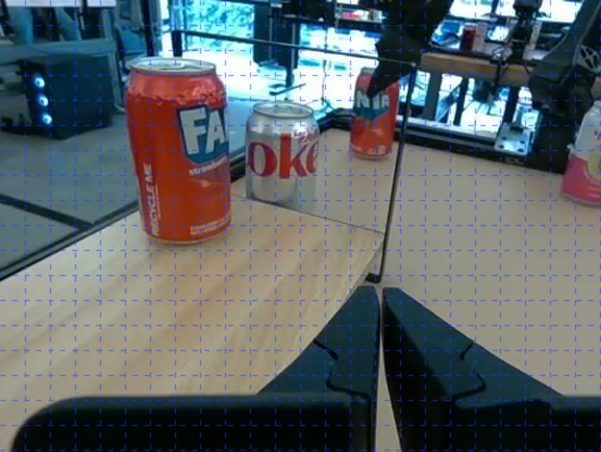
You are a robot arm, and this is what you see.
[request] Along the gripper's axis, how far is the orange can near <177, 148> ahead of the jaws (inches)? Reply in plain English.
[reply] 7.6 in more.
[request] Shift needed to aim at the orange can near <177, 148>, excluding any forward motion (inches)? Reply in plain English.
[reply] 4.5 in left and 0.3 in up.
